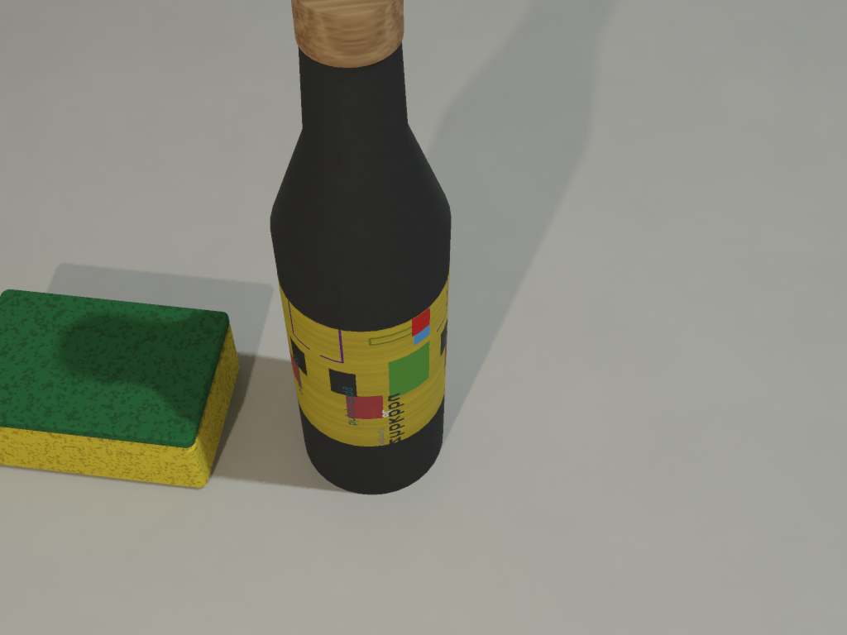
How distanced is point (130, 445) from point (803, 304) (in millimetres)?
312

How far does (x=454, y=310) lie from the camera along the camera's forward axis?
1.674ft

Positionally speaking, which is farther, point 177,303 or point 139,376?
point 177,303

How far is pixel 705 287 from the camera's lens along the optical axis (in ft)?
1.70

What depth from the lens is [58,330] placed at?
453mm

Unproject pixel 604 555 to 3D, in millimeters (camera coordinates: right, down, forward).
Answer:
(73, 96, 436)

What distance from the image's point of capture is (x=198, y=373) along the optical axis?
440 millimetres

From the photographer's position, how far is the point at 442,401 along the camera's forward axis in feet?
1.43

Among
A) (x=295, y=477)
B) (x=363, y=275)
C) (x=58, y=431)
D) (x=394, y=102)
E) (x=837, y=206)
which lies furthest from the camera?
(x=837, y=206)

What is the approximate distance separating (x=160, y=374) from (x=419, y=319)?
130 millimetres

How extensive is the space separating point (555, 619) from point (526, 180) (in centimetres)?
23.5

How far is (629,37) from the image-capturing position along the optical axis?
630 millimetres

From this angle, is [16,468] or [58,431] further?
[16,468]

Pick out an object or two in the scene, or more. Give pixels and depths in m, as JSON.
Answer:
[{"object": "bottle", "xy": [362, 255], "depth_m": 0.335}]

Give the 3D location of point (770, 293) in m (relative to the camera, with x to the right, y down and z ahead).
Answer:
(0.165, -0.012, 0.517)

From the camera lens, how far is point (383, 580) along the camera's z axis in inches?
16.91

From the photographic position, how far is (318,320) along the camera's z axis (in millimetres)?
361
